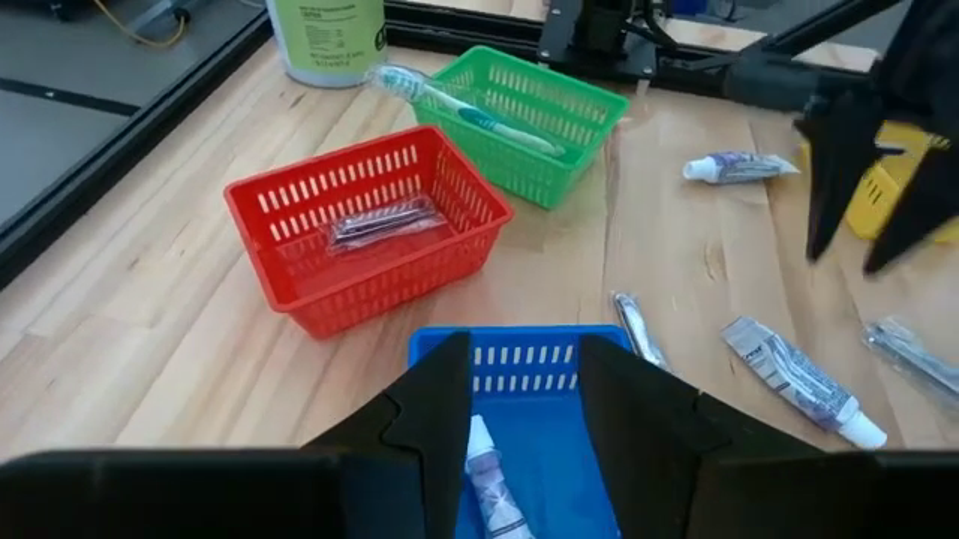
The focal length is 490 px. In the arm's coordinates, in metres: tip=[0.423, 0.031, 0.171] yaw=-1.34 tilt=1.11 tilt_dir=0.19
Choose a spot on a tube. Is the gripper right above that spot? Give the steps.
Tube: at (487, 472)
Spot straight below the gripper: below the image
Gap right in the image ≈ 0.001 m
Gap up in the image ≈ 0.030 m
Image right, in the arm's axes = (cos(yaw), sin(yaw)) = (cos(-1.34), sin(-1.34)) = (0.229, -0.973)
Image up, in the arm's axes = (-sin(yaw), cos(yaw)) = (0.973, 0.229)
Move = gap right · image right + gap up · image up = 0.001 · (0.229, -0.973) + 0.030 · (0.973, 0.229) = (0.029, 0.006) m
New position = tip + move = (0.423, 0.031) + (0.029, 0.006) = (0.452, 0.037) m
Distance to move = √(0.029² + 0.006²) = 0.030 m
Lined up (within 0.02 m)? 0.030 ≥ 0.02, so no
